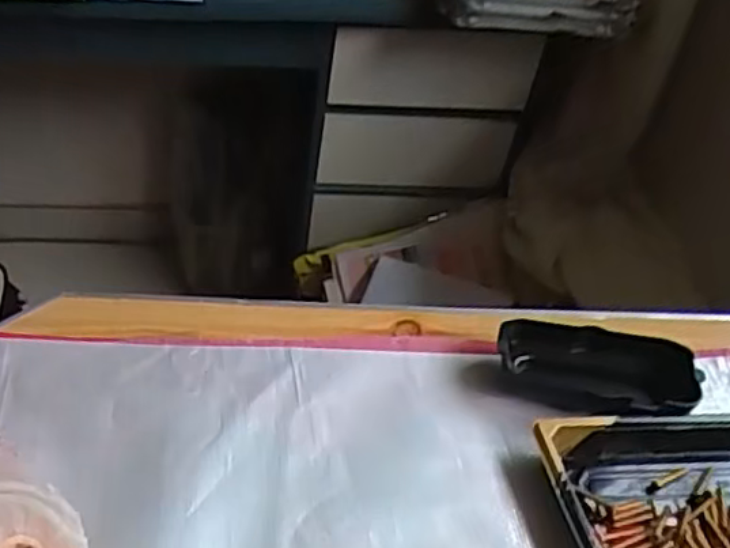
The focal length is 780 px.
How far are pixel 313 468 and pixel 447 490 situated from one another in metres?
0.073

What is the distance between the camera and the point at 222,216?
5.087 ft

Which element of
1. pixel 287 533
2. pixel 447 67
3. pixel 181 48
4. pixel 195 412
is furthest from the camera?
pixel 447 67

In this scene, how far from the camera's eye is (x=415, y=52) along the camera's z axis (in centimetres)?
115.3

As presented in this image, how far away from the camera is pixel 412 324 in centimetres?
52.5

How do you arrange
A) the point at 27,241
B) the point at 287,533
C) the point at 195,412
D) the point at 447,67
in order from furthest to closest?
the point at 27,241, the point at 447,67, the point at 195,412, the point at 287,533

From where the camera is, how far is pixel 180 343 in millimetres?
476

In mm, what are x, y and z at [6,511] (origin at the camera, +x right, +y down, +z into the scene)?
(-143, 95, 290)

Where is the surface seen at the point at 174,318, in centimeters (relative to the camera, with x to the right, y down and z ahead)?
(-12.3, 2.9, 49.0)

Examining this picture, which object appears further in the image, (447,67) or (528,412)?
(447,67)

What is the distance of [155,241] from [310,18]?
0.768m

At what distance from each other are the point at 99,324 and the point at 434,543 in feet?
0.790

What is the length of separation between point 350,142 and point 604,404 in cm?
87.0

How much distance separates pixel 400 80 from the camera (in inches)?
46.92

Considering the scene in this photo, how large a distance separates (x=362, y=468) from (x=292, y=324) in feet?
0.382

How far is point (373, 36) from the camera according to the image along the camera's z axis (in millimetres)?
1124

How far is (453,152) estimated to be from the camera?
1.299m

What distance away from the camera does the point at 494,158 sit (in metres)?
1.296

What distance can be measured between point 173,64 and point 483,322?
2.424 ft

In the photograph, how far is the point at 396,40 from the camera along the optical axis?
1.137 meters

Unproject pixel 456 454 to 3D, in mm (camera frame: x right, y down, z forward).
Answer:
(49, 101, 445)

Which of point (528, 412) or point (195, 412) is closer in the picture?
point (195, 412)

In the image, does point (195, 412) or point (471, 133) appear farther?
point (471, 133)
